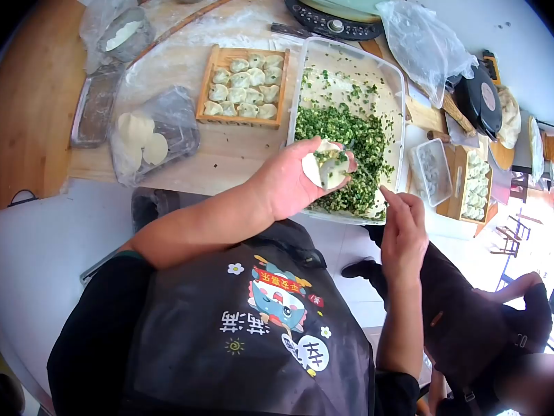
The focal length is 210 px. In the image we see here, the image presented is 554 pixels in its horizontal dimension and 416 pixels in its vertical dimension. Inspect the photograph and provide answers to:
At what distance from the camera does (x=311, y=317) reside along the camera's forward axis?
0.220 meters

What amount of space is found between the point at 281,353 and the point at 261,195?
0.176m

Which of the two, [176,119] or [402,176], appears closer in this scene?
[176,119]

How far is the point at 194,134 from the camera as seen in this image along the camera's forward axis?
1.450ft

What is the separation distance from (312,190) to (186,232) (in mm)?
184

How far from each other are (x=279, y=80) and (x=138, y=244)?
0.421 m

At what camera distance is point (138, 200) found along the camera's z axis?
37.86 inches

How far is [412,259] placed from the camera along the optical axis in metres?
0.245

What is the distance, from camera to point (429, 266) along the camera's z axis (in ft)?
2.196

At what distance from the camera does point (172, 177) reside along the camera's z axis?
0.459 metres

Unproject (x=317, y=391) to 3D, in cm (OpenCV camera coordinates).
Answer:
(3.1, 14.3, 11.7)

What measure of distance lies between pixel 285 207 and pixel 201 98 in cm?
31.5

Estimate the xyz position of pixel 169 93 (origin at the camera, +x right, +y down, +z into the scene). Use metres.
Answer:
(-0.248, -0.265, 0.392)

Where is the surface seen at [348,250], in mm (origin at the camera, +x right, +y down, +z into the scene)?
(474, 277, 1336)

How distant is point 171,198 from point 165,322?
100.1 cm

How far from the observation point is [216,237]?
0.846ft

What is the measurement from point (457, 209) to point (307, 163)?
45.6 centimetres

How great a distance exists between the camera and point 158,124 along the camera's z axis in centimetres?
43.0

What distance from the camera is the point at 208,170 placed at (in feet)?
1.525
